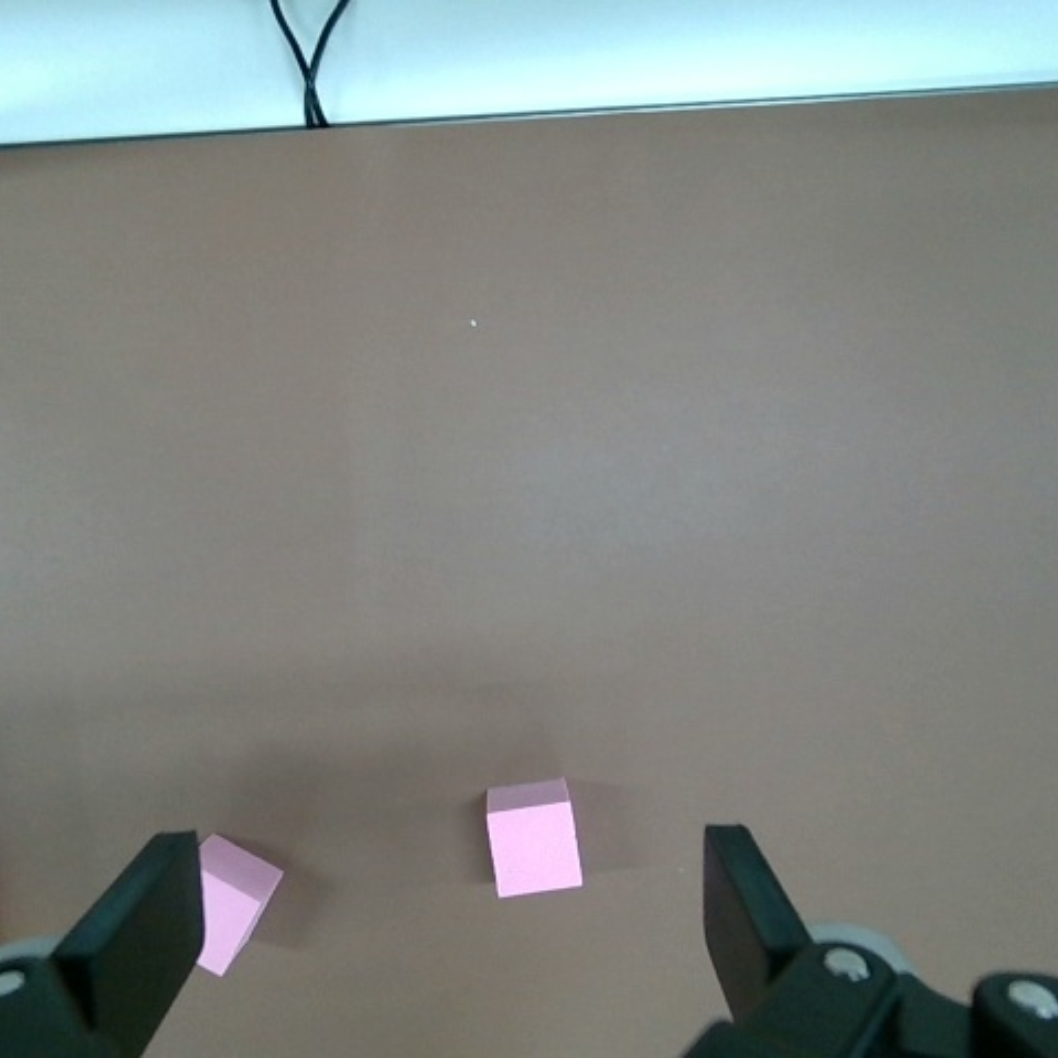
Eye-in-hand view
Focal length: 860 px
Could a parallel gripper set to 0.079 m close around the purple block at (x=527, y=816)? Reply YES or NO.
YES
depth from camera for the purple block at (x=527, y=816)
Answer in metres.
0.597
